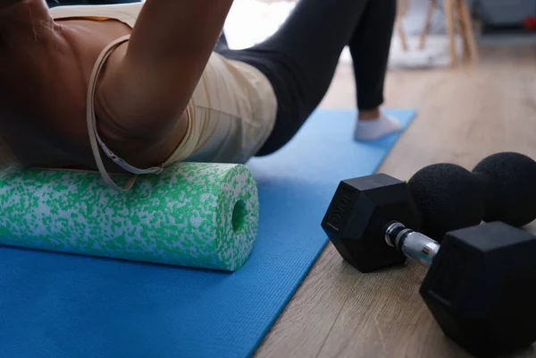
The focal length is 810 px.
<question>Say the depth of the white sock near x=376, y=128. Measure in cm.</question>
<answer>310.3 centimeters</answer>
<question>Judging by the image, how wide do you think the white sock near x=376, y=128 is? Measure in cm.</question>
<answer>7.5 centimeters</answer>
